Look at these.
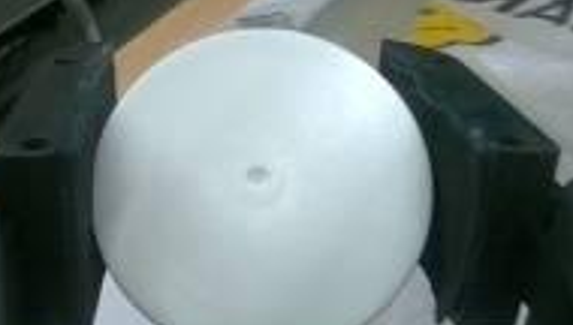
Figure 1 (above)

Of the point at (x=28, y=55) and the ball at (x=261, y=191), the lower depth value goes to the ball at (x=261, y=191).
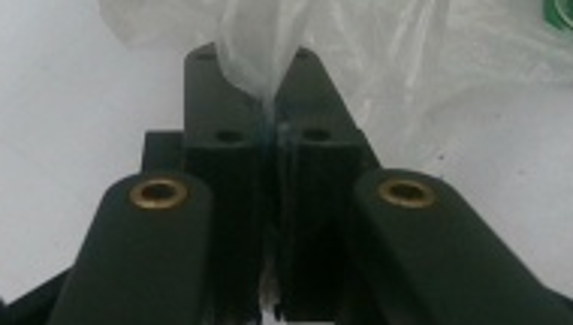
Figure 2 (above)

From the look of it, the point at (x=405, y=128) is 18.7 centimetres from the camera.
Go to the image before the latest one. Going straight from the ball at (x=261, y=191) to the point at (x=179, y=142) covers 1.3 centimetres.
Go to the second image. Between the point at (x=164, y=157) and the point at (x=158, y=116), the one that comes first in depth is the point at (x=164, y=157).
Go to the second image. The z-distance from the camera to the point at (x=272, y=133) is 9.8 centimetres.
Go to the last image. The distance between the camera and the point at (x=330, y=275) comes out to 9.3 centimetres.
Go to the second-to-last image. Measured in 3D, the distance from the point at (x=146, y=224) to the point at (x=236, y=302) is 1.6 centimetres.
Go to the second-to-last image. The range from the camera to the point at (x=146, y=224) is 8.6 centimetres.
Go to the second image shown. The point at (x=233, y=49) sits 11.5 centimetres from the camera.
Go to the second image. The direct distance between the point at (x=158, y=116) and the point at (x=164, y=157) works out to 11.5 centimetres.
